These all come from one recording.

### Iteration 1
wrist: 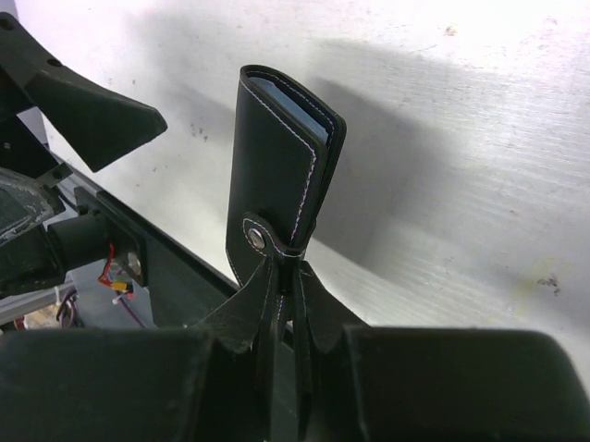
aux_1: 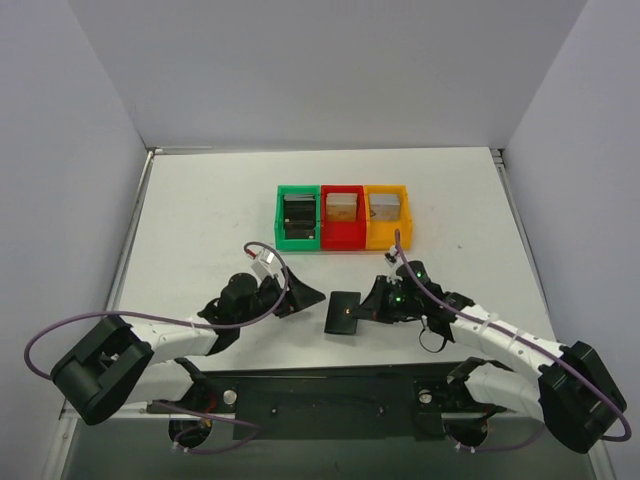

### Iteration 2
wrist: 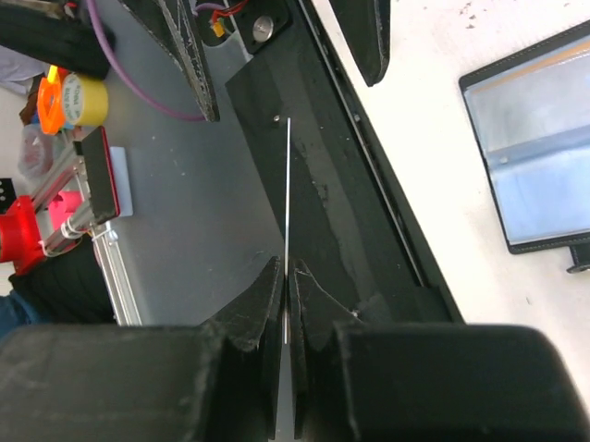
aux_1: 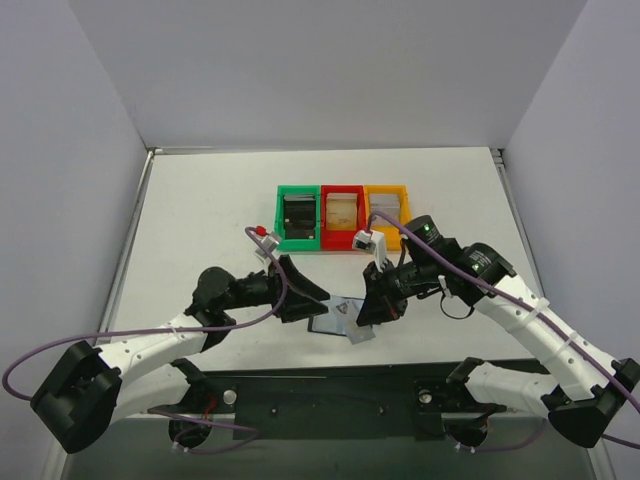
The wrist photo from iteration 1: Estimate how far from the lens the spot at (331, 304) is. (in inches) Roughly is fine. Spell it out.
Four inches
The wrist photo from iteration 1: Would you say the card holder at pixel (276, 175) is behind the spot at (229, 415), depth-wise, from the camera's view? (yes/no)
Yes
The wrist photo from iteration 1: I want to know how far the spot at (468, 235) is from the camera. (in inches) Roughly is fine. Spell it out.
Six inches
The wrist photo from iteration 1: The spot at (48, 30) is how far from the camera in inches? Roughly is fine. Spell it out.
Seventeen inches
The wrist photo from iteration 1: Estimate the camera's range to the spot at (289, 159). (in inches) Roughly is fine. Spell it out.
Five inches
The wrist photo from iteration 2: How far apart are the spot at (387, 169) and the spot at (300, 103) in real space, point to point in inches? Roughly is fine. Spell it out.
Five inches
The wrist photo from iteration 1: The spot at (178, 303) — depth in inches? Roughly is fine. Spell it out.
Sixteen inches
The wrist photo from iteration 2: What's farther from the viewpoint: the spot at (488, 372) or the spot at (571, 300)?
The spot at (571, 300)
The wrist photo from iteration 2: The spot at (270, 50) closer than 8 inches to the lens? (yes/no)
No
